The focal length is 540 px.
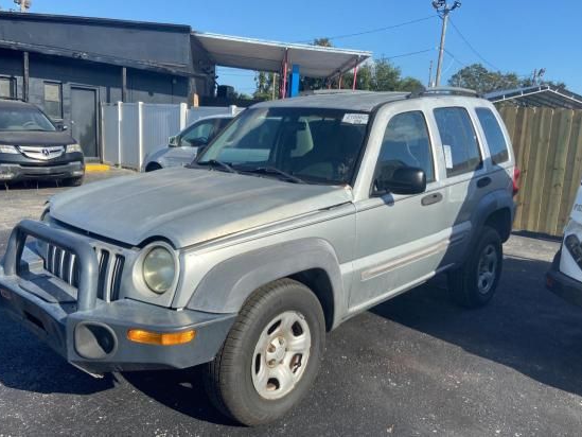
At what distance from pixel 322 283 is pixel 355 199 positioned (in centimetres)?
61

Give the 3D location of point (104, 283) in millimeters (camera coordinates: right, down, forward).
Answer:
(-971, 339, 2811)

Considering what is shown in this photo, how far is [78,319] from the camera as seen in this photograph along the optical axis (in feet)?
8.52

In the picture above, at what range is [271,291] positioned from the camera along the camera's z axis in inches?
115

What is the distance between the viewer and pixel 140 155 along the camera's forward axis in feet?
51.6

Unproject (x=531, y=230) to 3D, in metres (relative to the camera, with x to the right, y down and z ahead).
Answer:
(3.96, 0.20, 8.88)

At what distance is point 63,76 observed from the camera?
653 inches

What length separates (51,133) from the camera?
11327 mm

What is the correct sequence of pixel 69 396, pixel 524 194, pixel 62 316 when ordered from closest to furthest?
pixel 62 316
pixel 69 396
pixel 524 194

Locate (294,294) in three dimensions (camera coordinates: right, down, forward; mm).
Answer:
(18, 425, 3023)

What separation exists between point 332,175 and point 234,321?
1385mm

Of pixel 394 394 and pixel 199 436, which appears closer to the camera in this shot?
pixel 199 436

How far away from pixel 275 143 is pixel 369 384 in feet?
6.36

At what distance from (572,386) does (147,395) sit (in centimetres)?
290

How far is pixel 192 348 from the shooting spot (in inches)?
102

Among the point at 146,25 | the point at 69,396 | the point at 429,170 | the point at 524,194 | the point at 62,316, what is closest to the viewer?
the point at 62,316

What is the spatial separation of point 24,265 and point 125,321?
115 centimetres

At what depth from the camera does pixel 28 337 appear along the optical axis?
4.06 m

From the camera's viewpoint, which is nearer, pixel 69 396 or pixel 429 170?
pixel 69 396

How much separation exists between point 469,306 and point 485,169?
1311mm

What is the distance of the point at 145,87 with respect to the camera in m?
18.6

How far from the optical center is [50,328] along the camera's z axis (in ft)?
9.16

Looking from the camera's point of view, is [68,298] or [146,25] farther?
[146,25]
